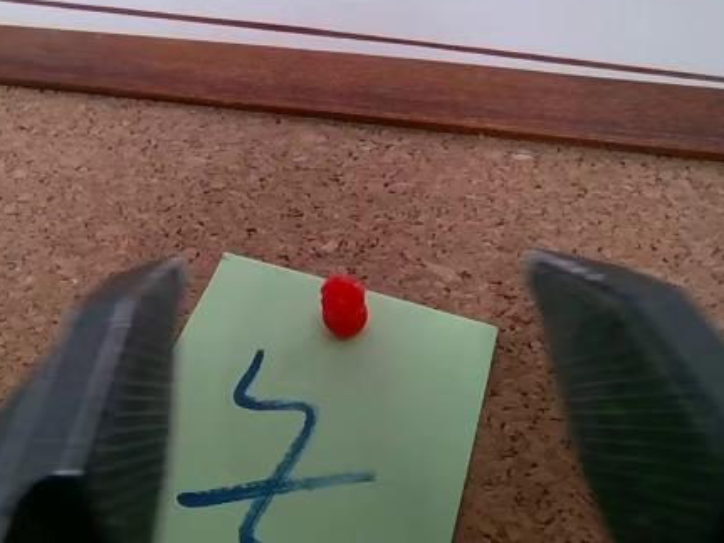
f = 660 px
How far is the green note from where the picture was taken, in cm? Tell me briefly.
10.0 centimeters from the camera.

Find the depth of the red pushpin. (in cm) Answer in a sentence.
The camera is 11.0 centimeters from the red pushpin.

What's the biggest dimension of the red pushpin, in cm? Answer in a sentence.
My estimate is 1.1 centimeters.

